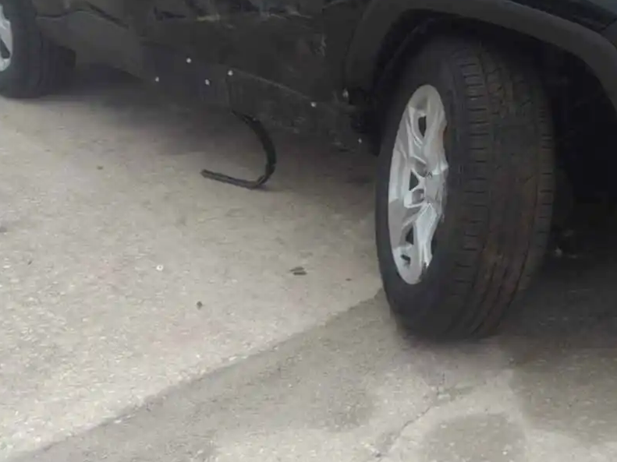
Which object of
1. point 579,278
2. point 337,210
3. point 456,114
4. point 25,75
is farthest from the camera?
point 25,75

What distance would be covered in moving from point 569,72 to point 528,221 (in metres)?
0.39

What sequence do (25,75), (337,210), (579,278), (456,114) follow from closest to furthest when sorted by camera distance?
1. (456,114)
2. (579,278)
3. (337,210)
4. (25,75)

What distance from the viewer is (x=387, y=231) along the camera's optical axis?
3.36 meters

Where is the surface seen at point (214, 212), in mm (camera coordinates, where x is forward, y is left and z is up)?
(4276, 325, 67)

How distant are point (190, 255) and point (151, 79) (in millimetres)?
702

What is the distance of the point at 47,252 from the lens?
4.09 metres

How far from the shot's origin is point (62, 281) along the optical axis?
390 cm

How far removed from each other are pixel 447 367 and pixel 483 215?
509 mm

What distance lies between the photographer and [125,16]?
167 inches

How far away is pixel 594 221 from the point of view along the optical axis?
3498mm

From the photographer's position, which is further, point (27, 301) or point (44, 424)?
point (27, 301)

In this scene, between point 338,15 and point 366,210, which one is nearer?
point 338,15

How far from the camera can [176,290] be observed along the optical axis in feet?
12.4

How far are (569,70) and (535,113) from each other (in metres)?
0.14

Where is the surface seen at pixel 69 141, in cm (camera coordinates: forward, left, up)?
(503, 97, 37)

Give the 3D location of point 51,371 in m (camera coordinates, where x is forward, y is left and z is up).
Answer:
(3.41, 0.70, -0.39)

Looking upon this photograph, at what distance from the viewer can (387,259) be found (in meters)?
3.35

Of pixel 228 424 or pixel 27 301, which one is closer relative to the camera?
pixel 228 424

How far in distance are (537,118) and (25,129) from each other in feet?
9.56

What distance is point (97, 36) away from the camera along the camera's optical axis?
4.50m

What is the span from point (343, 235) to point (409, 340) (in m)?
0.74

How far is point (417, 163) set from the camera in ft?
10.6
